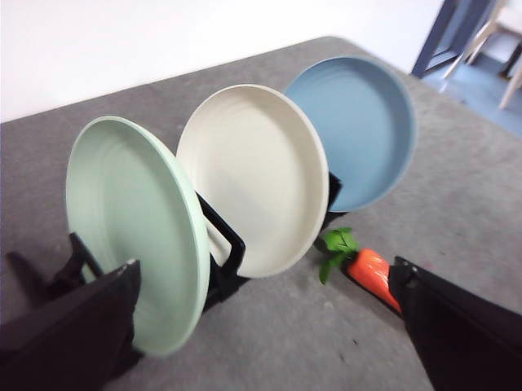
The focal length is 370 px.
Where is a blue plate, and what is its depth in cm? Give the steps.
Pixel: (357, 106)
Opposite edges: (333, 58), (384, 194)
Apparent span = √((384 − 333)² + (194 − 58)²) = 145 px
True span ≈ 19.1 cm
Depth = focal length × true span / apparent span = 370 × 19.1 / 145 = 48.7 cm
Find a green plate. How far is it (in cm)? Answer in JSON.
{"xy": [133, 205], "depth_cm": 35.1}
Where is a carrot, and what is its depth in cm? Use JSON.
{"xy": [369, 269], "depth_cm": 43.4}
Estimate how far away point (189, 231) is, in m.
0.284
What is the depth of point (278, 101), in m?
0.364
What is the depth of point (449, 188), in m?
0.618
